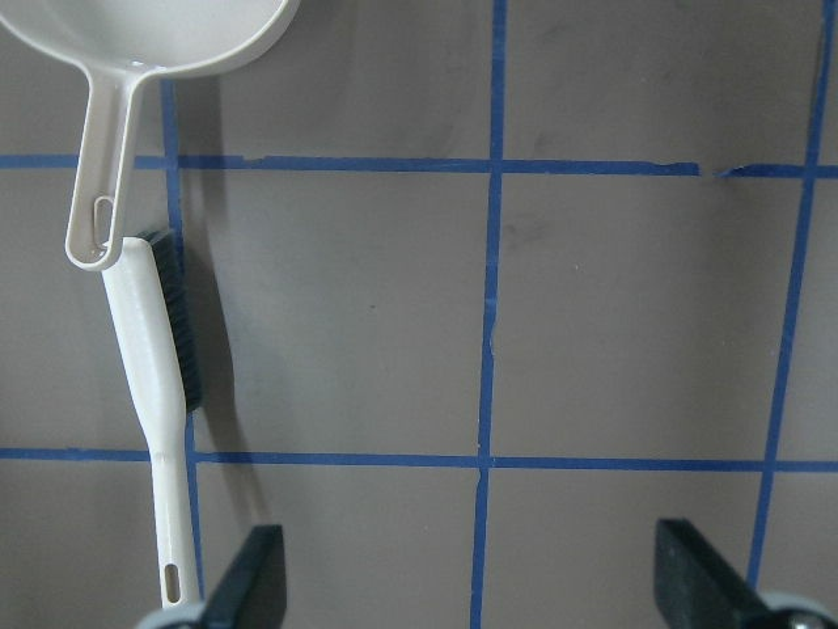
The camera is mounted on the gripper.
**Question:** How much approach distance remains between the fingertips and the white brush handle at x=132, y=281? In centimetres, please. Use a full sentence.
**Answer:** Measured along the approach axis, the fingertips are short of the white brush handle at x=132, y=281 by 26.4 centimetres.

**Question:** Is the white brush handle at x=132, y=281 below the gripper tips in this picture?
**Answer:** No.

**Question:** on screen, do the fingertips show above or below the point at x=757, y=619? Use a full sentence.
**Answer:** In the shot, the fingertips are above the point at x=757, y=619.

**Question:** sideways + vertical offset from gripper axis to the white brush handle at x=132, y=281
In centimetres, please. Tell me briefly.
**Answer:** Move the gripper 21.2 centimetres left and 5.7 centimetres up.

